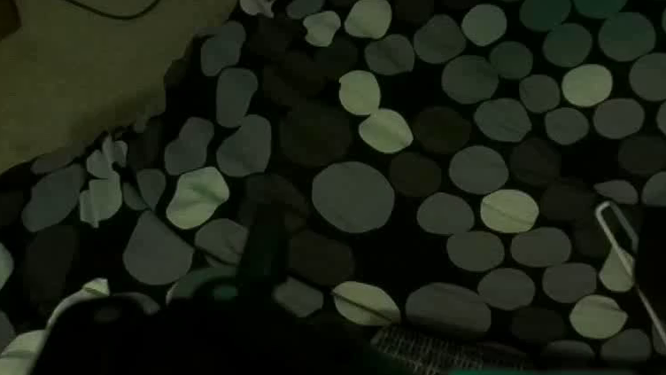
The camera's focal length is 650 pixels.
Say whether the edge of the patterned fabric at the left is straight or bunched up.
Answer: Bunched up and wavy
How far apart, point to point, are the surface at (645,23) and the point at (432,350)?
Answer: approx. 36.3 cm
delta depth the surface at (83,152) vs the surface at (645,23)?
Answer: approx. 40.9 cm
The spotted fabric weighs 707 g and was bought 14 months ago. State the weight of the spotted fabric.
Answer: The spotted fabric weighs 707 g.
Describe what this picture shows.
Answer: A dark fabric covered in grey, pale and dark rounded spots is spread out in dim light, with a plain beige surface at the upper left and dark gripper parts at the bottom.
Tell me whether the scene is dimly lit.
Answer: Yes, it is dim
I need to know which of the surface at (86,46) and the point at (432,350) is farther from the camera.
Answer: the surface at (86,46)
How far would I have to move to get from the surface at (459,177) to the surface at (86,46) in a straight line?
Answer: approx. 118.9 cm
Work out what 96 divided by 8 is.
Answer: 96 divided by 8 is 12.
